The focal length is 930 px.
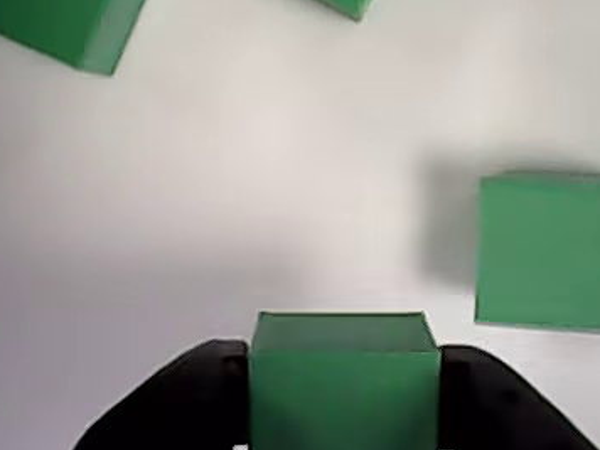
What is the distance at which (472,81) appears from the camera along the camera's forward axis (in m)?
0.153

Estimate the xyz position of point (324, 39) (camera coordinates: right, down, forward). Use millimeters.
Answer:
(4, -31, 152)

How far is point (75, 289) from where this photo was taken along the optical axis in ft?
0.512

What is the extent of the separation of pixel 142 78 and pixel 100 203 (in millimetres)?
22

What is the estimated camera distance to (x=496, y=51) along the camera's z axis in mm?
152

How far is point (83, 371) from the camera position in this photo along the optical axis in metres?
0.159

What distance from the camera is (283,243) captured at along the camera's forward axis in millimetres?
155

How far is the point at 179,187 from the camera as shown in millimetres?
153

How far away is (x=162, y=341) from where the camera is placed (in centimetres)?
15.8

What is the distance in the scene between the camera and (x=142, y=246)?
0.508ft

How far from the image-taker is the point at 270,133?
153 millimetres

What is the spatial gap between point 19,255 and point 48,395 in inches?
1.03

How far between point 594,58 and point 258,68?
57 mm

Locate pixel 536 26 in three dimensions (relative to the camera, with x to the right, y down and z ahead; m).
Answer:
(0.040, -0.033, 0.150)

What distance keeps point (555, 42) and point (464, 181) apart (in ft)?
0.093

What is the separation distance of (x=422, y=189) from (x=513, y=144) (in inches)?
0.69

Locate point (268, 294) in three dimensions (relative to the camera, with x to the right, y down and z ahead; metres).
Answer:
(-0.005, 0.012, 0.156)
